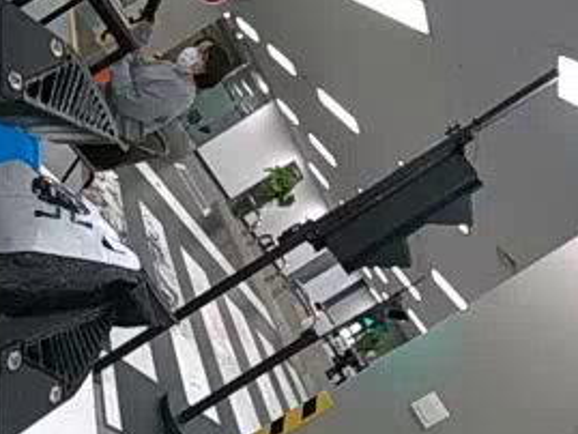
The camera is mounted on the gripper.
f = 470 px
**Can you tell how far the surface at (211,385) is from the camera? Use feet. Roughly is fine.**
11ft

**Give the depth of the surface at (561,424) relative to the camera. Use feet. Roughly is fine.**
6ft

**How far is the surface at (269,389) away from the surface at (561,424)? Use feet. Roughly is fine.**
11ft

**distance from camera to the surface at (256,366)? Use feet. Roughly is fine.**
8ft

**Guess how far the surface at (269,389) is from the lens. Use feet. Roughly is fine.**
16ft

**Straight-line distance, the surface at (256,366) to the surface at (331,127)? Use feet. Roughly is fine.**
16ft

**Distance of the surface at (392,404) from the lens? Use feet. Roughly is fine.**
7ft

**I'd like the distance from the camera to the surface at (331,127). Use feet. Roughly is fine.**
23ft

